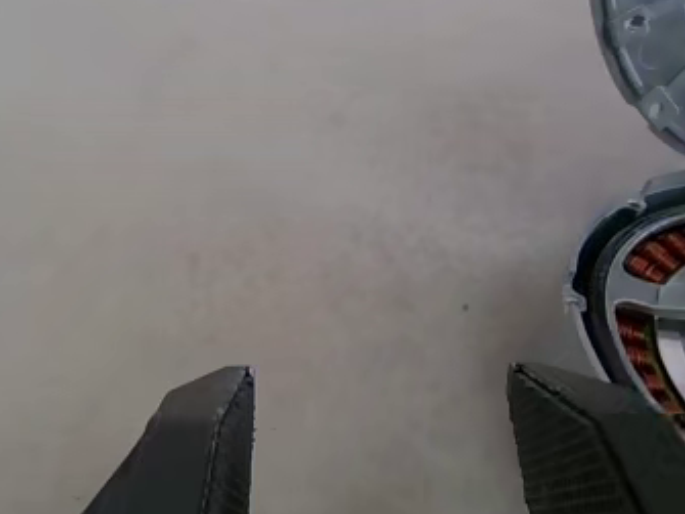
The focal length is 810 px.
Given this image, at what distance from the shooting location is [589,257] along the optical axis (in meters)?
0.18

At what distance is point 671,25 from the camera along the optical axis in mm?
174

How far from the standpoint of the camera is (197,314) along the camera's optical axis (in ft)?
0.64

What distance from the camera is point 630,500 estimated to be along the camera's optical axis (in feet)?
0.22

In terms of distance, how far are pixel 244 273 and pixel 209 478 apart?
13.7 cm

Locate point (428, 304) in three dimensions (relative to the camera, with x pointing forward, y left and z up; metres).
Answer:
(0.208, -0.022, -0.012)

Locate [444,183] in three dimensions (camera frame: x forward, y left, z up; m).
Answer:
(0.243, -0.030, 0.021)

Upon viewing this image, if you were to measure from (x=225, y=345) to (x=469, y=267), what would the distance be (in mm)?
71

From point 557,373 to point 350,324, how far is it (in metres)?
0.10

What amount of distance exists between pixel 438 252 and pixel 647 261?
6.0 centimetres

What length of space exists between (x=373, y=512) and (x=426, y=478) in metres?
0.02

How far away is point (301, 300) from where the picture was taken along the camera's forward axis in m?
0.20

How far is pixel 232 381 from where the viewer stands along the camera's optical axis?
3.63 inches

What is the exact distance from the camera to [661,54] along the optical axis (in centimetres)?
17.6

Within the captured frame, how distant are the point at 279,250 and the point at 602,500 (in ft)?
0.49

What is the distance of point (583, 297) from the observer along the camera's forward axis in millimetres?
172

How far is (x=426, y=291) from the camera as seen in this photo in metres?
0.21

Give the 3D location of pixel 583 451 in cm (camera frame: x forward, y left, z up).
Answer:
(7.8, -2.3, -1.9)
